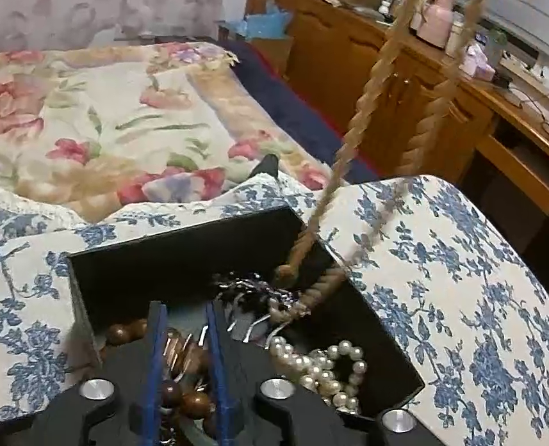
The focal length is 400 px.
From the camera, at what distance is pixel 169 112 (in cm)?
92.8

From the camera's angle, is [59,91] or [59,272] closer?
[59,272]

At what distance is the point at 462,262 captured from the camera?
0.34m

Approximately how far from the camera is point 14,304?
18.5 centimetres

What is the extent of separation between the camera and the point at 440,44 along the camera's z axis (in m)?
1.44

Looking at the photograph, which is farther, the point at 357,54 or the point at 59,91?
the point at 357,54

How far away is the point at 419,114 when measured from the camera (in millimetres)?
1367

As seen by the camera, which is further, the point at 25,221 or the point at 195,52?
the point at 195,52

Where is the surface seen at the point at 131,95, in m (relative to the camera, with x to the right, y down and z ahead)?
(-0.367, -0.340, 0.954)

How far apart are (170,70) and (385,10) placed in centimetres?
108.9

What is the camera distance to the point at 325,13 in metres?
1.60

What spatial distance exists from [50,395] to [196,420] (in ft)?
0.25

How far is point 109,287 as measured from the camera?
18.1 cm

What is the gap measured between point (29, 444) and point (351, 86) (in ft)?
5.55

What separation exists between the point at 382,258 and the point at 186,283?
0.17 meters

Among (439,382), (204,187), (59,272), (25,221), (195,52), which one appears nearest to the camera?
(59,272)

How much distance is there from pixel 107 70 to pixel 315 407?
3.857 feet

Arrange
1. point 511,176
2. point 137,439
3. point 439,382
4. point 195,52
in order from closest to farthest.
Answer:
point 137,439, point 439,382, point 511,176, point 195,52

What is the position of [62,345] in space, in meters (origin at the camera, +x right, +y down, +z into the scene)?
(-0.110, 0.067, 0.180)

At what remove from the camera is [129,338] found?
0.18m

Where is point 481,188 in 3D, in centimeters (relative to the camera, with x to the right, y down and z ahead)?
(82.0, -12.6, 139.0)

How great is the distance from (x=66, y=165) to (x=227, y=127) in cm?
41.4

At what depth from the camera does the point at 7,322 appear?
0.18 metres
